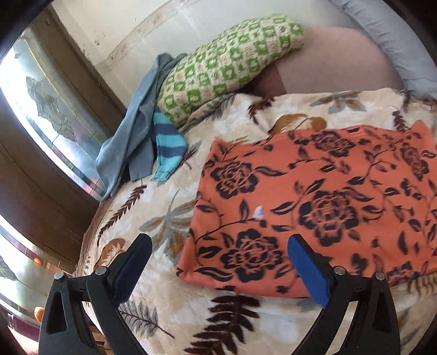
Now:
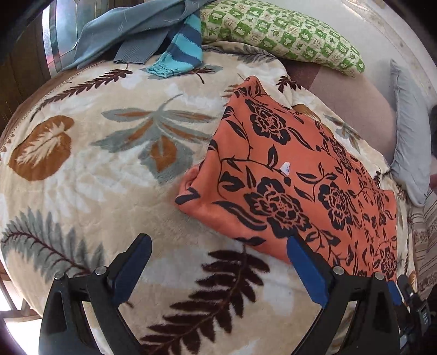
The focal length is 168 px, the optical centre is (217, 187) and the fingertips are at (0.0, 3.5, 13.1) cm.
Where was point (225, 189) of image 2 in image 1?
[204, 258]
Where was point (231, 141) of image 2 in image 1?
[201, 222]
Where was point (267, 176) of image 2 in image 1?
[242, 230]
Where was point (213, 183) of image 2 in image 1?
[191, 259]
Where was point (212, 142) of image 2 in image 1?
[190, 230]
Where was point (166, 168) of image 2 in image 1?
[178, 254]
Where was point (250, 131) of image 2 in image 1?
[218, 201]
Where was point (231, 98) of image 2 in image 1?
[200, 180]
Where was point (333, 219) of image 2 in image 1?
[321, 237]
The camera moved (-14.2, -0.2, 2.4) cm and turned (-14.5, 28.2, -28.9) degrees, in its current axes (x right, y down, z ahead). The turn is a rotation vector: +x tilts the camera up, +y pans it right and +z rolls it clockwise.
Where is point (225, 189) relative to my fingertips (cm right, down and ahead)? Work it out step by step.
Same point in image 1: (204, 258)
Lens distortion: small
Without the rotation = (204, 258) rotated by (14.5, -28.2, 28.9) degrees = (87, 183)
Parallax in x = 87 - 225 = -138 px
Pixels from centre = 87 - 217 = -130 px
Depth = (focal length * move right - pixels from centre * move ahead) / parallax = (168 * (-14.2) - (-130) * 2.4) / (-138) = (-2385.6 - (-312)) / (-138) = -2073.6 / (-138) = 15.0 cm
Right of the camera = (x - centre x) * depth / focal length = (225 - 217) * 15.0 / 168 = 0.7 cm
Down from the camera = (y - centre y) * depth / focal length = (189 - 187) * 15.0 / 168 = 0.2 cm
From the fingertips = (right, down, depth) - fingertips = (0.7, 0.2, 15.0) - (0.0, 3.5, 13.1) = (0.7, -3.3, 1.9) cm
Between the fingers? no
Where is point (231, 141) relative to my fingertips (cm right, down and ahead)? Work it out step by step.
Same point in image 1: (201, 222)
Lens distortion: small
Without the rotation = (201, 222) rotated by (14.5, -28.2, 28.9) degrees = (102, 144)
Parallax in x = 102 - 231 = -129 px
Pixels from centre = 102 - 217 = -115 px
Depth = (focal length * move right - pixels from centre * move ahead) / parallax = (168 * (-14.2) - (-115) * 2.4) / (-129) = (-2385.6 - (-276)) / (-129) = -2109.6 / (-129) = 16.4 cm
Right of the camera = (x - centre x) * depth / focal length = (231 - 217) * 16.4 / 168 = 1.4 cm
Down from the camera = (y - centre y) * depth / focal length = (141 - 187) * 16.4 / 168 = -4.5 cm
From the fingertips = (right, down, depth) - fingertips = (1.4, -4.5, 16.4) - (0.0, 3.5, 13.1) = (1.4, -8.0, 3.3) cm
Between the fingers? no
